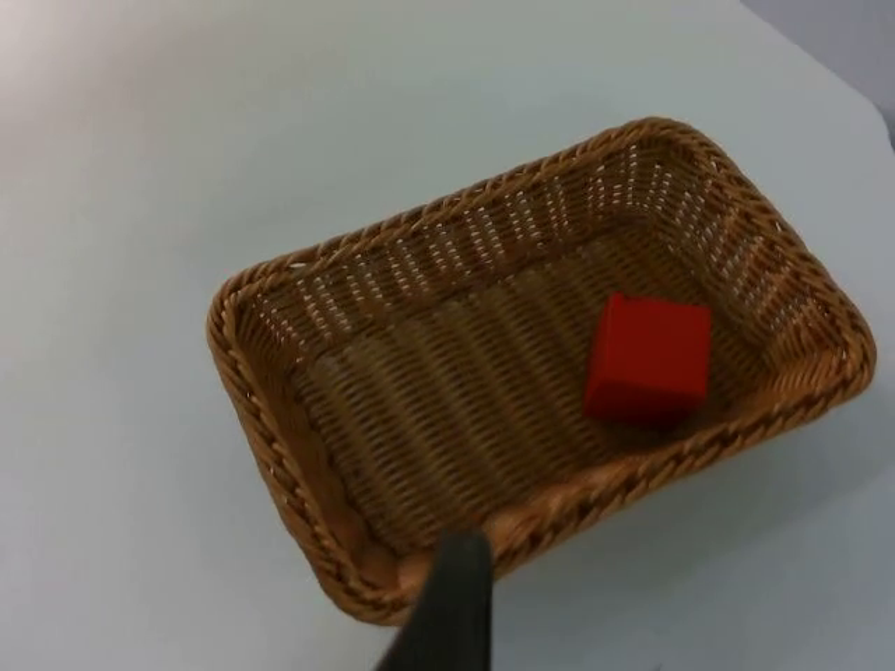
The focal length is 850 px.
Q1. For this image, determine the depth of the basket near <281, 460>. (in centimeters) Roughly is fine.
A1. 38 centimeters

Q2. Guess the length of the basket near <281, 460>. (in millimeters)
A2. 295 millimeters

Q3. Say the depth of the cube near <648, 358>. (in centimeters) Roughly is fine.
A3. 40 centimeters

